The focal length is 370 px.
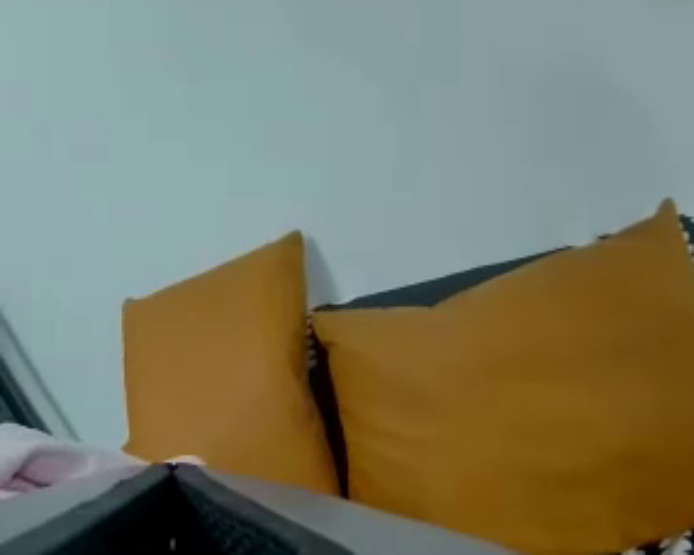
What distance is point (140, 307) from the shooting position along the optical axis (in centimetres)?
59.4

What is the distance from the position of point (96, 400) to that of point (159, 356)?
660 mm

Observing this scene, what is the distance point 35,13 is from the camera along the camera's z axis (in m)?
0.470

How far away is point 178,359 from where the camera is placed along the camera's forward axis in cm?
53.0

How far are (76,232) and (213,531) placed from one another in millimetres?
851

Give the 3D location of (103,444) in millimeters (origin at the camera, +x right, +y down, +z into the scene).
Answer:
(-815, 622, 1040)

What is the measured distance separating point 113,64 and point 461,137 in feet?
1.948

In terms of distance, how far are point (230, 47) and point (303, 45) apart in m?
0.116

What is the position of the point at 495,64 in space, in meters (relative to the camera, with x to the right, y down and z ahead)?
(0.217, -0.277, 0.489)

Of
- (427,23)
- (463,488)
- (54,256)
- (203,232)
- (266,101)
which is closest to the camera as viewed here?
(463,488)

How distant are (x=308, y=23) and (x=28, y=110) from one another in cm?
64.3

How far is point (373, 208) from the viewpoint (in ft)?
1.925

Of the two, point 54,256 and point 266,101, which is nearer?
point 266,101

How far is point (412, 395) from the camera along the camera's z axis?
0.450 m

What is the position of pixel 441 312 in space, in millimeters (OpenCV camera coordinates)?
(118, 43, 487)

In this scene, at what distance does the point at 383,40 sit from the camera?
0.491 m

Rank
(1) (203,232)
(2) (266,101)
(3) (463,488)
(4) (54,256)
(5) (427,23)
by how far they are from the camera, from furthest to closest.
(4) (54,256) → (1) (203,232) → (2) (266,101) → (5) (427,23) → (3) (463,488)

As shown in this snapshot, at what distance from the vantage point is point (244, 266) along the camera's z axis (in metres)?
0.570

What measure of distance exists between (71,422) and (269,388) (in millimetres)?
1113

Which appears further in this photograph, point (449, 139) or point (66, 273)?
point (66, 273)

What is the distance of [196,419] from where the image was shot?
1.589 feet

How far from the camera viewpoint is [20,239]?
28.24 inches

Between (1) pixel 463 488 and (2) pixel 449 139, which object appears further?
(2) pixel 449 139
